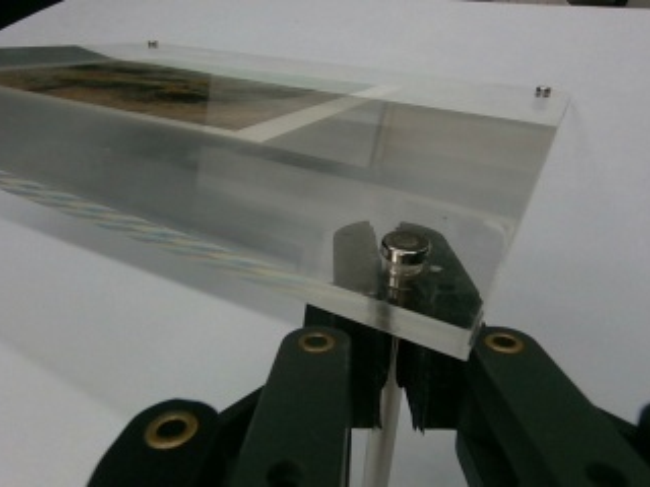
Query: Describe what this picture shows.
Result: Black gripper fingers with brass-coloured rings are at the corner of a clear panel with shiny metal fasteners and a printed picture, over a plain white surface.
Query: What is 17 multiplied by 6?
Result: 17 multiplied by 6 is 102.
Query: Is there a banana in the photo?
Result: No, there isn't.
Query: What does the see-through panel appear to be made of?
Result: Clear acrylic or similar plastic
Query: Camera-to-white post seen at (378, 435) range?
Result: 8.8 cm.
